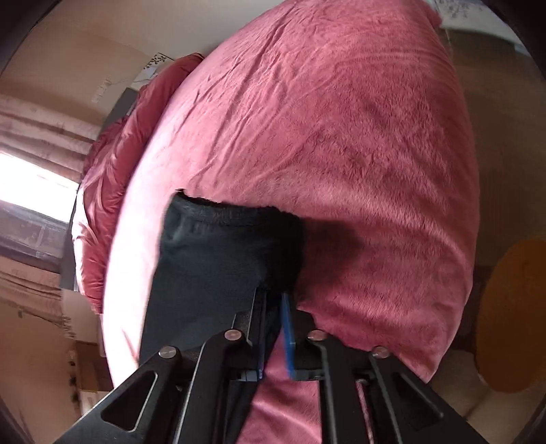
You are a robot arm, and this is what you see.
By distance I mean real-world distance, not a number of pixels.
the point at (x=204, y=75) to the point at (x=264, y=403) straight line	78.0 centimeters
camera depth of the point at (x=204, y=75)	50.5 centimeters
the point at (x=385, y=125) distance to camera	11.3 centimeters
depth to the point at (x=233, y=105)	26.2 centimeters
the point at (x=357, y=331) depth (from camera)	10.1 centimeters
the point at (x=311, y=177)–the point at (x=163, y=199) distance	30.2 centimeters
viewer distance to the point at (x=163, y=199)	34.5 centimeters
